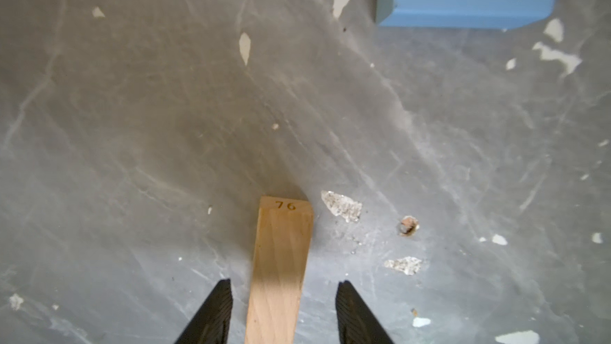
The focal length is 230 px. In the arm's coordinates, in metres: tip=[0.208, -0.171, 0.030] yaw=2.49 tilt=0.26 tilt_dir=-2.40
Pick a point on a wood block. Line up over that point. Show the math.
Wood block: at (284, 215)
Going straight down, the gripper lands at: (279, 276)
Gap right in the picture ≈ 0.002 m
Gap up in the picture ≈ 0.027 m
Picture right, in the arm's axes = (cos(yaw), sin(yaw)) = (cos(2.49), sin(2.49)) = (-0.795, 0.606)
Picture up, in the arm's axes = (-sin(yaw), cos(yaw)) = (-0.606, -0.795)
Move = gap right × picture right + gap up × picture up = 0.002 × (-0.795, 0.606) + 0.027 × (-0.606, -0.795) = (-0.018, -0.020) m
Target = tip + move = (0.208, -0.171) + (-0.018, -0.020) = (0.190, -0.191) m
Distance to move = √((-0.018)² + (-0.020)²) = 0.027 m
Already lined up (within 0.02 m)? 0.027 ≥ 0.02, so no
